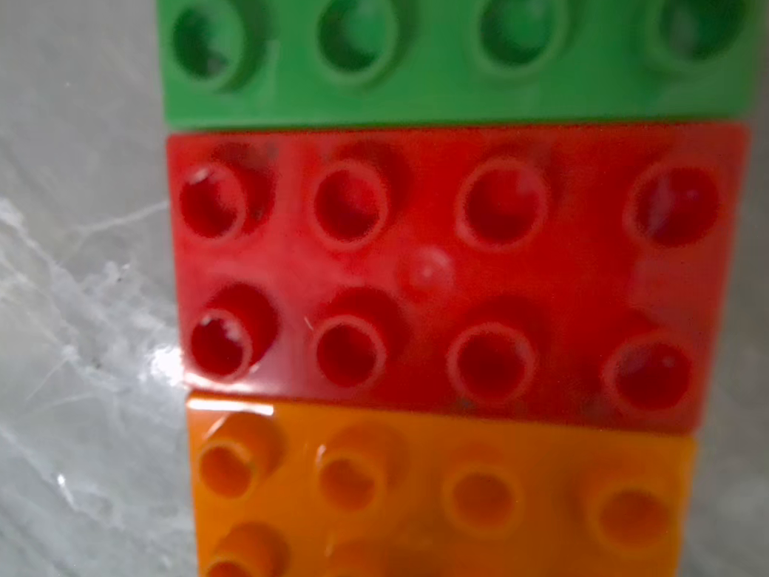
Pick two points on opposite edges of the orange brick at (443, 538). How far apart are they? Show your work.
Physical span ~ 6.2 cm
Edge pixels: (195, 516), (678, 560)
Span in pixels = sqrt((678 - 195)**2 + (560 - 516)**2) = 485 px
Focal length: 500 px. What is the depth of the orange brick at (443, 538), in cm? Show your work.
Distance from the camera = focal length * physical span / span in pixels = 500 * 6.2 / 485 = 6.4 cm
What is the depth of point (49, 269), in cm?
11.4
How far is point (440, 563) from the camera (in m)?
0.065
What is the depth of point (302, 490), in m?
0.068
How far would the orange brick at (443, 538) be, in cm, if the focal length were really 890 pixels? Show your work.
Distance from the camera = focal length * physical span / span in pixels = 890 * 6.2 / 485 = 11.4 cm
